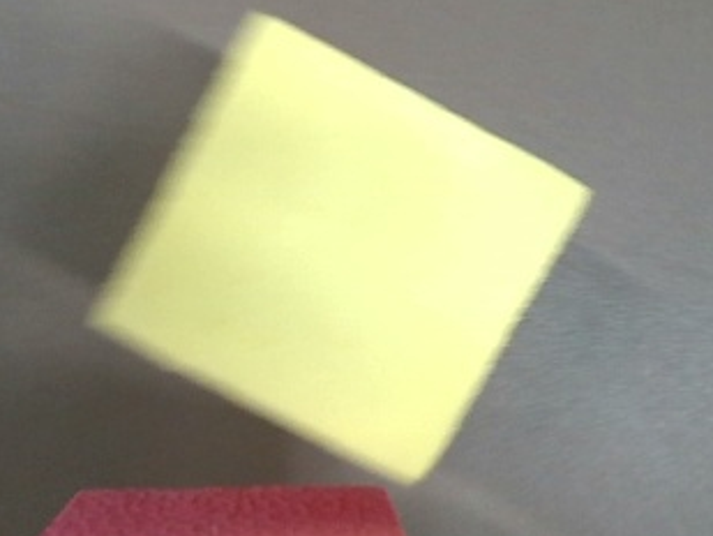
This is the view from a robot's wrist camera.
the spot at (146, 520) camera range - 13.7 cm
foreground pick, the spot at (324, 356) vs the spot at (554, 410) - the spot at (324, 356)
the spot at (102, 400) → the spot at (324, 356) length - 7.5 cm
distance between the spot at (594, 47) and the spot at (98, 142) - 11.5 cm
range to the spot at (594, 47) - 20.9 cm
